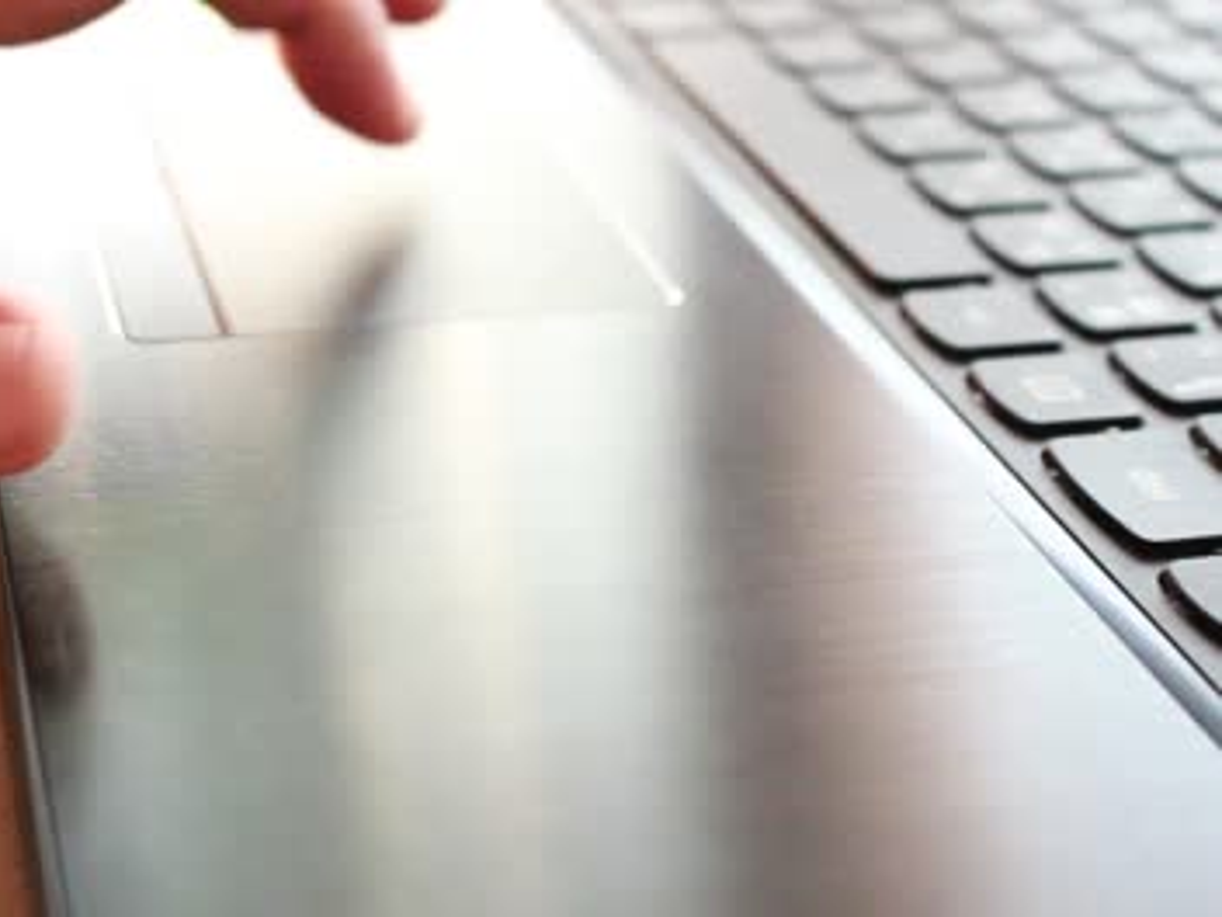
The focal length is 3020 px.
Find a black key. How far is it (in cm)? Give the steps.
Position in the image: (827, 168)
Opposite edges: (675, 46), (980, 279)
Apparent span = sqrt((980 - 675)^2 + (279 - 46)^2) = 384 px
Actual span ≈ 6.0 cm
Depth = focal length * actual span / apparent span = 3020 * 6.0 / 384 = 47.2 cm
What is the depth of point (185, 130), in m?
0.480
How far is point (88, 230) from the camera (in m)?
0.441
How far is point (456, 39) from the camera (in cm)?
52.1
